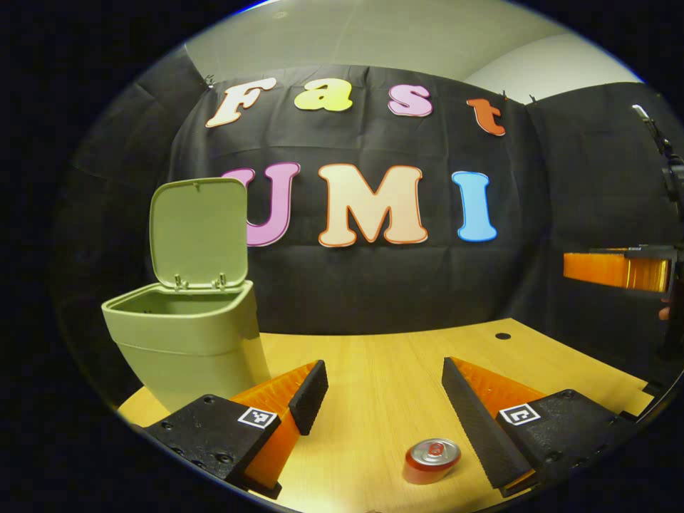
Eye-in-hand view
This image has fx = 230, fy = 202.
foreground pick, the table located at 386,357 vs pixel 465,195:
the table located at 386,357
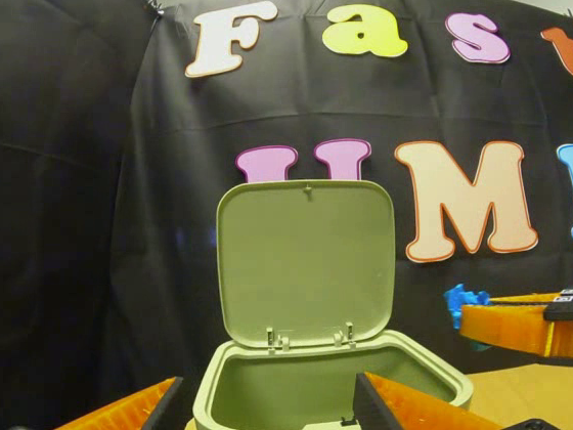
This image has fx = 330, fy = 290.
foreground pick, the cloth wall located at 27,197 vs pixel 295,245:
pixel 295,245
